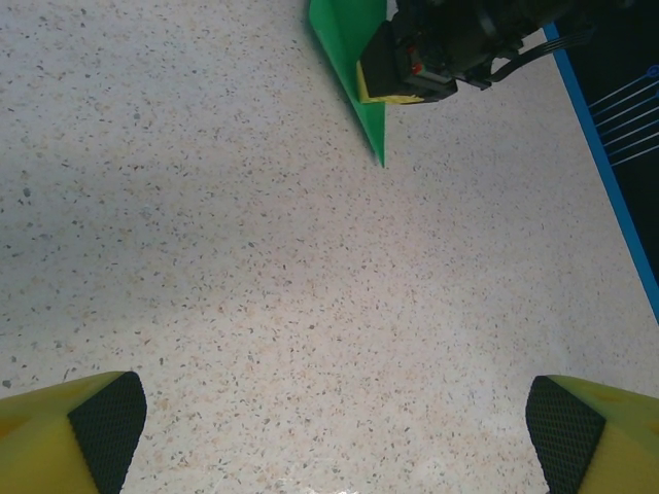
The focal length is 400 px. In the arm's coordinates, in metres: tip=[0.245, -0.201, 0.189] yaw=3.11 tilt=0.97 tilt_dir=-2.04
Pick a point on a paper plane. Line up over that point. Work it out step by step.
Paper plane: at (350, 40)
Going straight down, the gripper lands at: (179, 396)
Gap right in the image: about 0.110 m
Gap up in the image: about 0.325 m
Image right, in the arm's axes = (cos(yaw), sin(yaw)) = (cos(3.11), sin(3.11)) = (-1.000, 0.032)
Image up, in the arm's axes = (-sin(yaw), cos(yaw)) = (-0.032, -1.000)
Move = gap right * image right + gap up * image up = 0.110 * (-1.000, 0.032) + 0.325 * (-0.032, -1.000) = (-0.120, -0.321) m
Target = tip + move = (0.245, -0.201) + (-0.120, -0.321) = (0.125, -0.522) m
Length of the move = sqrt((-0.120)^2 + (-0.321)^2) = 0.343 m
Lined up already (within 0.02 m)? 0.343 >= 0.02, so no
